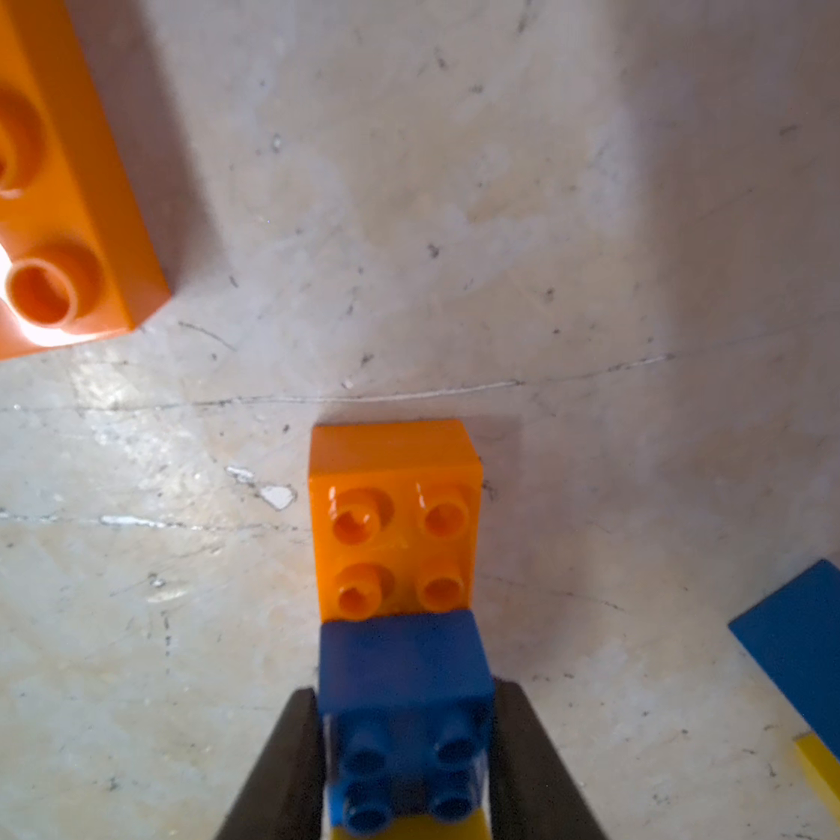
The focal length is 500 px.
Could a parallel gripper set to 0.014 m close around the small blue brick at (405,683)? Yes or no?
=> No.
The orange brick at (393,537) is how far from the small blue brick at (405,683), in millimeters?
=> That's roughly 23 mm.
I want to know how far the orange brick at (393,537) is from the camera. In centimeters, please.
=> 9.3 cm or so.
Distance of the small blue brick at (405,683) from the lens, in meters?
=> 0.084 m, roughly.
